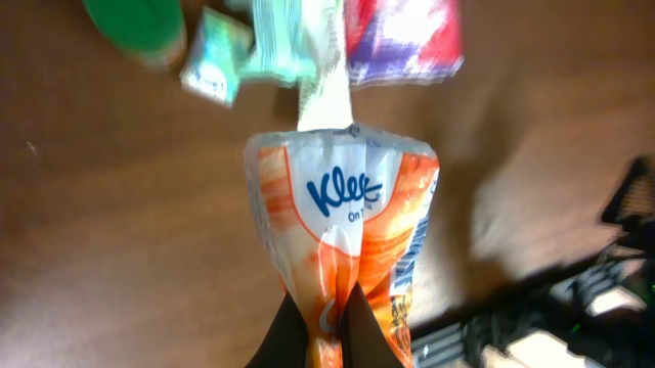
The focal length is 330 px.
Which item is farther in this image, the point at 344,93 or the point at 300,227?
the point at 344,93

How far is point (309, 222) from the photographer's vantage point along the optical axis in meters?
0.078

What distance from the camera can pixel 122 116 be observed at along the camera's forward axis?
1.110ft

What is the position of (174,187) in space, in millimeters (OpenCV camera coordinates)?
(-169, 3, 362)

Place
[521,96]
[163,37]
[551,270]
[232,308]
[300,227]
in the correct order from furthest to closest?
[551,270]
[521,96]
[232,308]
[163,37]
[300,227]

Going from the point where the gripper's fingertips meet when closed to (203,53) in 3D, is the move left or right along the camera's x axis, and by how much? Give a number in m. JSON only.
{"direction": "left", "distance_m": 0.123}

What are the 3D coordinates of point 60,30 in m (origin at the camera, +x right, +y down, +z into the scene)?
(-0.256, -0.148, 0.314)

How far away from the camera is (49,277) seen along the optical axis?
336 millimetres

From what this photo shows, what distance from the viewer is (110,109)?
0.334 m

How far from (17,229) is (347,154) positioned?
39.8 cm

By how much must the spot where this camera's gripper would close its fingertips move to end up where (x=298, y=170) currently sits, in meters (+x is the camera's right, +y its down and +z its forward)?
(-0.006, -0.037, -0.019)

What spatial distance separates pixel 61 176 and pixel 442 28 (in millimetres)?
432

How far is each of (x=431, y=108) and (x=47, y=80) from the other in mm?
430

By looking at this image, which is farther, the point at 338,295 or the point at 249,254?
the point at 249,254

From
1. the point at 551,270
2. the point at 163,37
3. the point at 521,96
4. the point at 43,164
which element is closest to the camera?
the point at 163,37

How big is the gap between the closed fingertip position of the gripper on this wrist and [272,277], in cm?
33.2

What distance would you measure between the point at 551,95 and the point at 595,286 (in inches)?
13.50

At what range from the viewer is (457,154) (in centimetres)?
47.1

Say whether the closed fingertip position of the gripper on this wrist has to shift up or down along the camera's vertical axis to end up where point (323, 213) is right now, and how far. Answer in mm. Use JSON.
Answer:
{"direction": "up", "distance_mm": 27}

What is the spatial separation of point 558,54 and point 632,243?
307 mm

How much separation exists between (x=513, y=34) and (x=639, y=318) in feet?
1.297

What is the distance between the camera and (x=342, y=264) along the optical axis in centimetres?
8.1

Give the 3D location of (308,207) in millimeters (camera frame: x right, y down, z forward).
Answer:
(-5, 5, 78)

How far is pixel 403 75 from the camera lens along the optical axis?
37.8cm

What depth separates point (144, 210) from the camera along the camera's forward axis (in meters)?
0.356

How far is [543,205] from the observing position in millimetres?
536

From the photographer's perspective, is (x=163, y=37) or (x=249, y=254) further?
(x=249, y=254)
